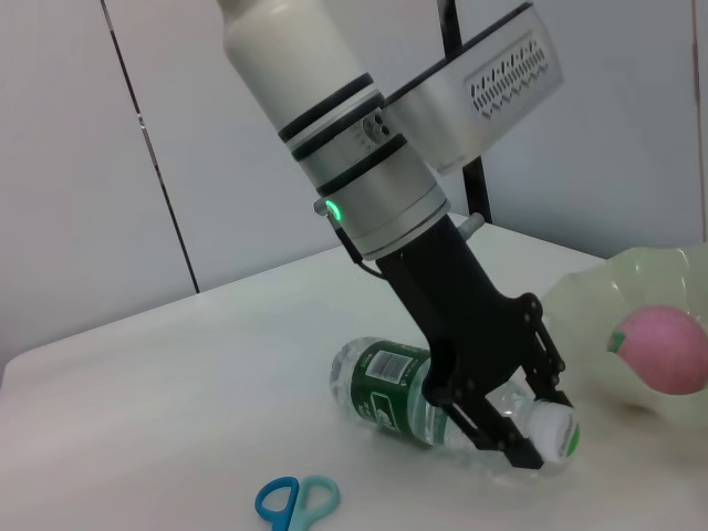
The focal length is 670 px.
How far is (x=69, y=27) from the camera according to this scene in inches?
28.27

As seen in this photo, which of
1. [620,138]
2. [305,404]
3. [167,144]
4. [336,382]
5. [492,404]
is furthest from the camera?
[167,144]

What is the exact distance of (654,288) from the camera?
526 mm

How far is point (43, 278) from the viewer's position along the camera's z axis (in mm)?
780

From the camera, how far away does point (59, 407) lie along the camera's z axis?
2.044ft

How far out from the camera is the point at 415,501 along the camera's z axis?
404 millimetres

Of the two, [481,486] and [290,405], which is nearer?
[481,486]

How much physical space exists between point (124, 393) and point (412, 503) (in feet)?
1.095

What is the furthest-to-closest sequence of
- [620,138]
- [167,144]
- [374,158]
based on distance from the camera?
[167,144] → [620,138] → [374,158]

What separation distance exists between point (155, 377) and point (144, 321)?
167mm

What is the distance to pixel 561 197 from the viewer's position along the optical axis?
76.8 centimetres

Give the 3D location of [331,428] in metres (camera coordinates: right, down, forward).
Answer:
(-0.022, 0.120, 0.496)

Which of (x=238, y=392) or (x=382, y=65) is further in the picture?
(x=382, y=65)

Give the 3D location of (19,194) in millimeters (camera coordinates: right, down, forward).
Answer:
(-376, -80, 745)

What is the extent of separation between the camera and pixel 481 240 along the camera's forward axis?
2.662 feet

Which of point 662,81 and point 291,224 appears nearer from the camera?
point 662,81

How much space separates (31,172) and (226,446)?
1.405 ft

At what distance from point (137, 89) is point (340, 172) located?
52.3 cm

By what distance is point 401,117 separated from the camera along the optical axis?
0.297 m

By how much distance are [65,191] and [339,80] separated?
0.551 m

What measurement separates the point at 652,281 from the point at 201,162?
524 millimetres

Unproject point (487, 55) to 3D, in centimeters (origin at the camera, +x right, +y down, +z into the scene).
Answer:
(5.4, -9.1, 29.2)

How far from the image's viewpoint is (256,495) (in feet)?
1.445
